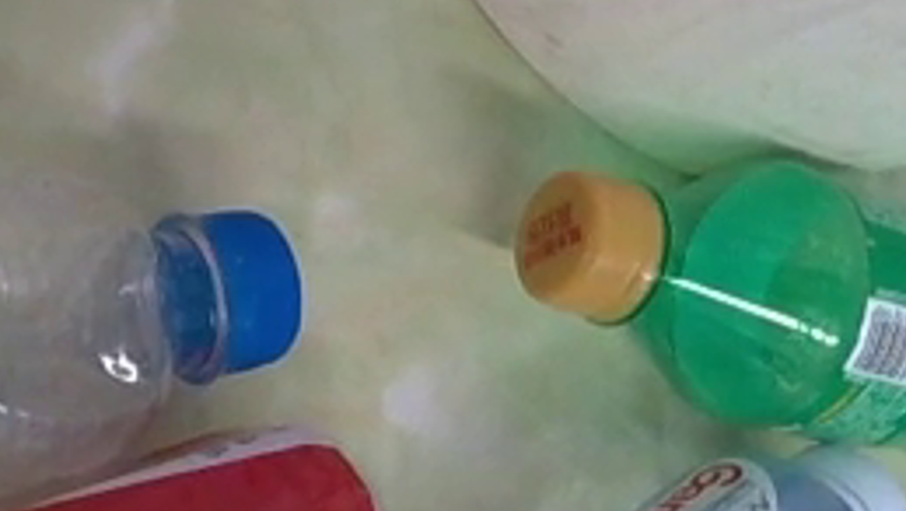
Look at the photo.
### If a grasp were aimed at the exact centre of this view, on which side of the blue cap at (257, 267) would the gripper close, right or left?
Right

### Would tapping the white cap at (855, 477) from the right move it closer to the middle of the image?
Yes

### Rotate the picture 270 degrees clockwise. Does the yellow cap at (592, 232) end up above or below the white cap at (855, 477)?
Below

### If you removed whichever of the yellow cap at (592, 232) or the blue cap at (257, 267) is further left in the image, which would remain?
The yellow cap

